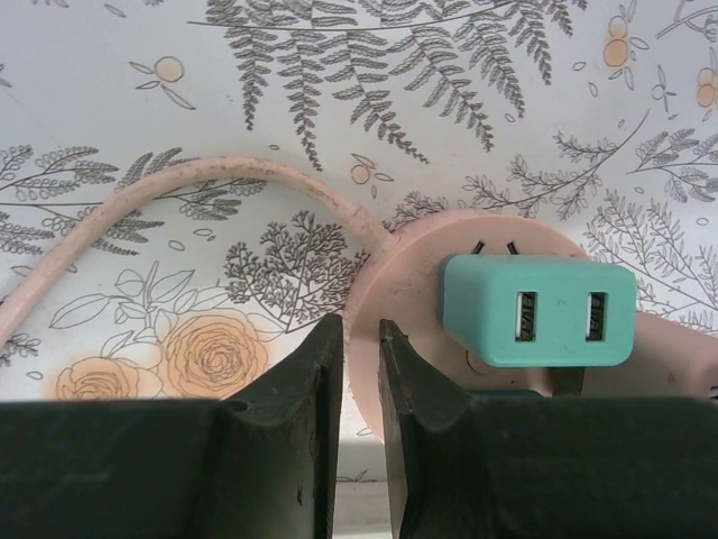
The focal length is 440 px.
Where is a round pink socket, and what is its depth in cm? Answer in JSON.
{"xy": [395, 286], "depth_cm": 14.6}
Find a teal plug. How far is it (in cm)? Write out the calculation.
Position in the image: (517, 309)
Opposite edges: (441, 311), (635, 311)
Size in the image = 635 - 441 = 194 px
Physical size: about 5.1 cm
Depth = focal length * physical size / size in the image = 440 * 5.1 / 194 = 11.6 cm
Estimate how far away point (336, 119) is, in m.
0.161
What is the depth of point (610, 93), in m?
0.192
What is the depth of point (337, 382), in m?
0.117
